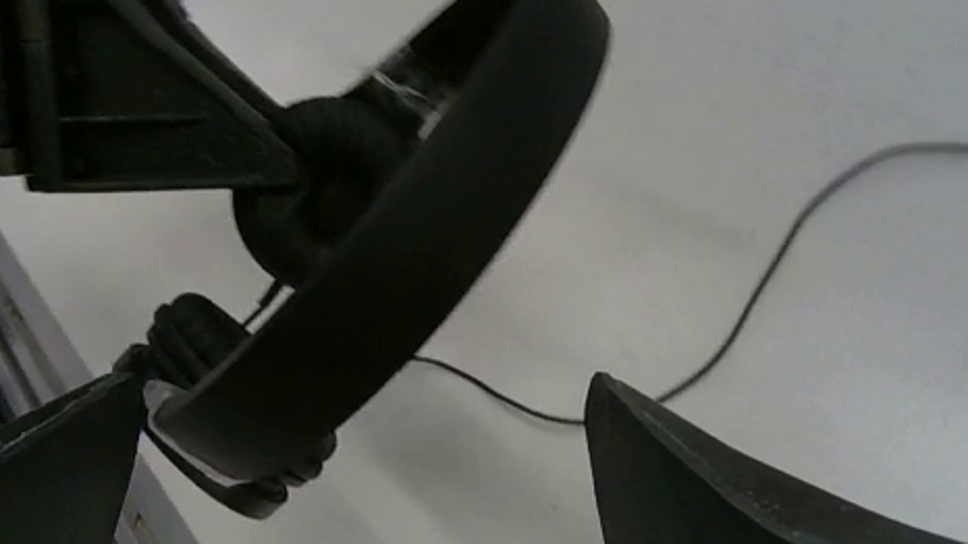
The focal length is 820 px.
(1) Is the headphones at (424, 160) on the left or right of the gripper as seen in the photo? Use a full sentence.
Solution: To center on the headphones at (424, 160), the arm must translate right.
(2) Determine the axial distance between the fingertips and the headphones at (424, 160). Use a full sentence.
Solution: Along where the gripper points, the separation between its tips and the headphones at (424, 160) is 35 millimeters.
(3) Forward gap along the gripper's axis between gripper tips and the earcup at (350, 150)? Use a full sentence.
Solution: Along the gripper's pointing direction, the earcup at (350, 150) lies ahead of the fingertips by 130 millimeters.
